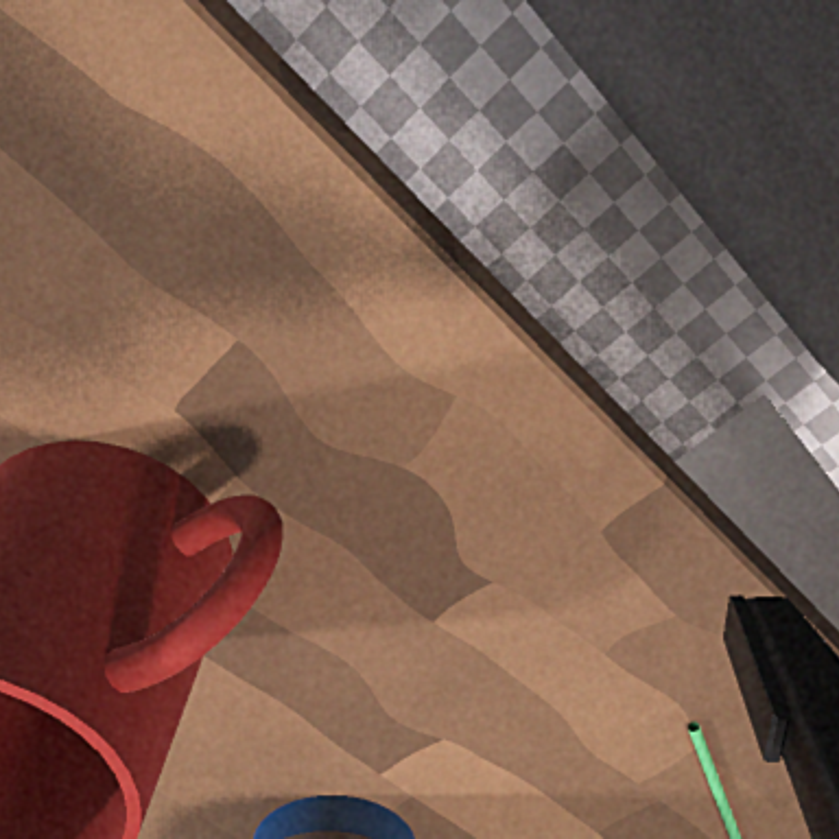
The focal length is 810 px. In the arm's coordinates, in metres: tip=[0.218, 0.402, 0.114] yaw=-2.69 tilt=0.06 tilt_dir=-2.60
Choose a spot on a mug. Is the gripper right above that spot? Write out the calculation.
Mug: pixel (64, 630)
Going straight down, the gripper lands at: (389, 321)
Gap right in the picture ≈ -0.069 m
Gap up in the picture ≈ -0.042 m
Picture right, in the arm's axes = (cos(yaw), sin(yaw)) = (cos(-2.69), sin(-2.69)) = (-0.900, -0.436)
Picture up, in the arm's axes = (-sin(yaw), cos(yaw)) = (0.436, -0.900)
Move = gap right * picture right + gap up * picture up = -0.069 * (-0.900, -0.436) + (-0.042) * (0.436, -0.900) = (0.044, 0.068) m
New position = tip + move = (0.218, 0.402) + (0.044, 0.068) = (0.262, 0.470) m
Distance to move = sqrt(0.044^2 + 0.068^2) = 0.081 m
Lined up (within 0.02 m)? 0.081 >= 0.02, so no
